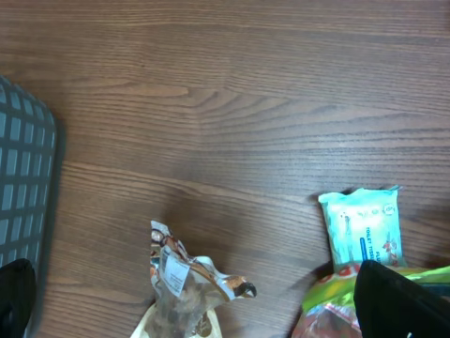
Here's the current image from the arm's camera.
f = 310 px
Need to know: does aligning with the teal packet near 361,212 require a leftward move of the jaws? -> No
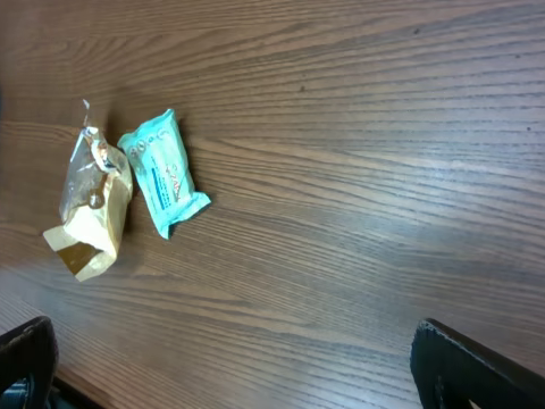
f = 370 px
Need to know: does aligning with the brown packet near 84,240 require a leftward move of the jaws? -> Yes
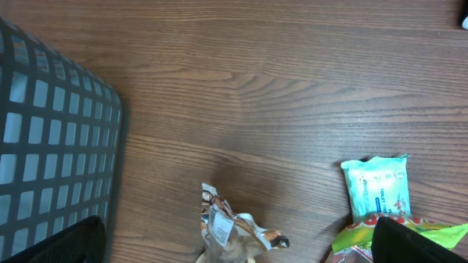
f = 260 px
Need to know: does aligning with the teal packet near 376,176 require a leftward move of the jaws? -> No
